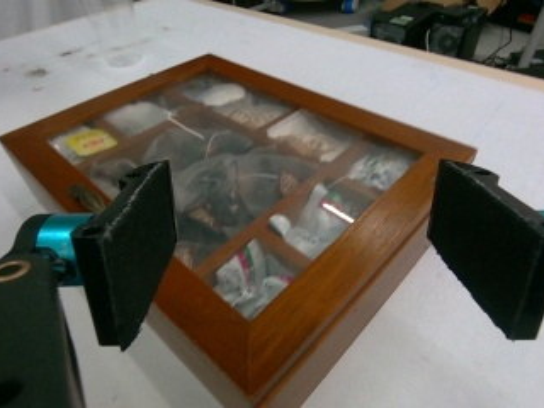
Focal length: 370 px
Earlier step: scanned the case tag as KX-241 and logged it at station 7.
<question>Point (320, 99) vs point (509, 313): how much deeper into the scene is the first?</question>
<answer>21 centimeters</answer>
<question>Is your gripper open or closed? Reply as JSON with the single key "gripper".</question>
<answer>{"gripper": "open"}</answer>
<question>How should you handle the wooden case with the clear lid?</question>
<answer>Keep it level and grip gently.</answer>
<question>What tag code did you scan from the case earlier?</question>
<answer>The tag code scanned earlier was KX-241.</answer>
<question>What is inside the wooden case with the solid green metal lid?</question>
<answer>The lid is not solid green metal; it is a clear panel in a brown wooden frame, with small bags and packets visible beneath it.</answer>
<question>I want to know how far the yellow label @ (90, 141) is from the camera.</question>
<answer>27 centimeters</answer>
